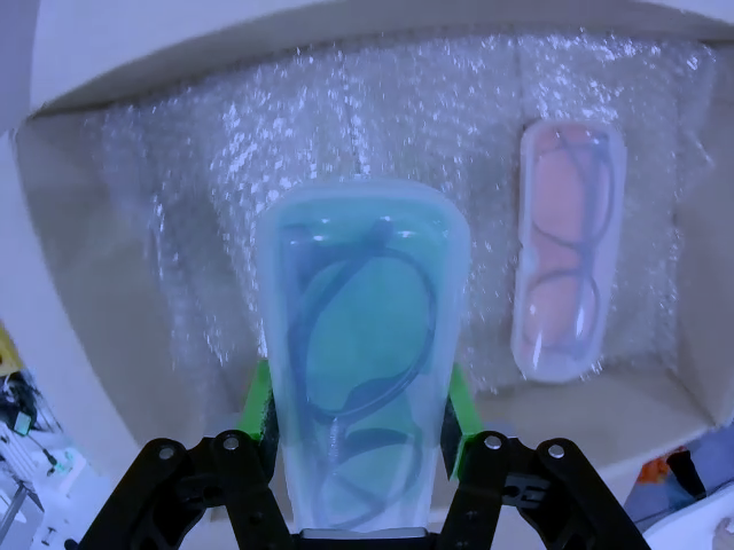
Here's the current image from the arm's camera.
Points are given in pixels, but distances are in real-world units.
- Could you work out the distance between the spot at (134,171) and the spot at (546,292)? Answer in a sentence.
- A straight line from the spot at (134,171) to the spot at (546,292) would be 249 mm long.
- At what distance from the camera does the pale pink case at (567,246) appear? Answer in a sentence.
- The depth of the pale pink case at (567,246) is 222 mm.
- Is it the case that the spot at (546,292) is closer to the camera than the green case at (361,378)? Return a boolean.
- False
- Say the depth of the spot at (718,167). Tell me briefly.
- The spot at (718,167) is at a depth of 181 mm.
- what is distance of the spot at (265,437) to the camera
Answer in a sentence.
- Measured from the camera, the spot at (265,437) is 109 mm away.
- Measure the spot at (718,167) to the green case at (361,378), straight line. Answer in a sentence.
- The vector from the spot at (718,167) to the green case at (361,378) has a length of 244 mm.
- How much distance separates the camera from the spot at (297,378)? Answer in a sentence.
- The photo places the spot at (297,378) at a depth of 126 mm.
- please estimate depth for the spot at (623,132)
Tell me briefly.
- The spot at (623,132) sits 212 mm from the camera.
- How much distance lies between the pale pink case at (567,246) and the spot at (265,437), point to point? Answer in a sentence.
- Taking depth into account, the pale pink case at (567,246) and the spot at (265,437) are 194 mm apart.
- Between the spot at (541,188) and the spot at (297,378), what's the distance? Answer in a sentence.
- The actual distance between the spot at (541,188) and the spot at (297,378) is close to 168 mm.
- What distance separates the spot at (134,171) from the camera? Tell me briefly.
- The spot at (134,171) is at a depth of 199 mm.
